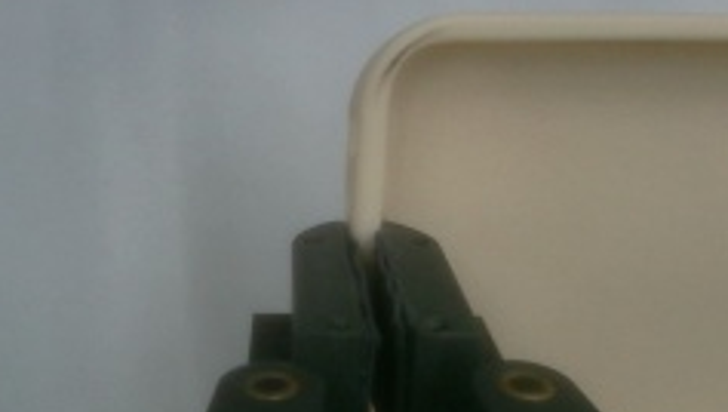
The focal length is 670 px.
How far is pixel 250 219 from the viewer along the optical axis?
0.636 ft

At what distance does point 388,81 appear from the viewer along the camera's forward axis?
0.284 ft

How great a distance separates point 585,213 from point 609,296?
0.01m

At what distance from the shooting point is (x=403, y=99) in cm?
9.2

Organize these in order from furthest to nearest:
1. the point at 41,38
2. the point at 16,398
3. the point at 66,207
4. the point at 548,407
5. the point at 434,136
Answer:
1. the point at 41,38
2. the point at 66,207
3. the point at 16,398
4. the point at 434,136
5. the point at 548,407

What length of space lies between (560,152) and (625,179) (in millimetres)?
10

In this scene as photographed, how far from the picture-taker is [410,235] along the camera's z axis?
9.0cm

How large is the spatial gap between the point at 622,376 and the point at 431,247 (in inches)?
1.67

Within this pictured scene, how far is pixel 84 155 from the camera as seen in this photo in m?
0.19

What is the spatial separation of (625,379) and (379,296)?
4.8cm

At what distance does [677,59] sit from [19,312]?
163 millimetres

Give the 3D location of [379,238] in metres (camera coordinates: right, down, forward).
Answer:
(0.002, 0.004, 0.090)

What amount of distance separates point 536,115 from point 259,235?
0.11 metres

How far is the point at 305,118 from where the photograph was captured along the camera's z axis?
21.1 centimetres

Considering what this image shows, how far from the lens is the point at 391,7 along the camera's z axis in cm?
23.4

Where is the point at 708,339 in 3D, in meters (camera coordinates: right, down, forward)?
(0.052, 0.021, 0.107)

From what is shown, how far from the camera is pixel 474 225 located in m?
0.10

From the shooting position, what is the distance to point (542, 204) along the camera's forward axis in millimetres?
97

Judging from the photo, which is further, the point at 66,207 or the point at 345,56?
the point at 345,56

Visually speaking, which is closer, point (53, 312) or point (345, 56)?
point (53, 312)

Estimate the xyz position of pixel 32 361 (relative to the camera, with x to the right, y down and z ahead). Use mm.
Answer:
(-88, 41, 168)

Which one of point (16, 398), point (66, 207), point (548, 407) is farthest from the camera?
point (66, 207)
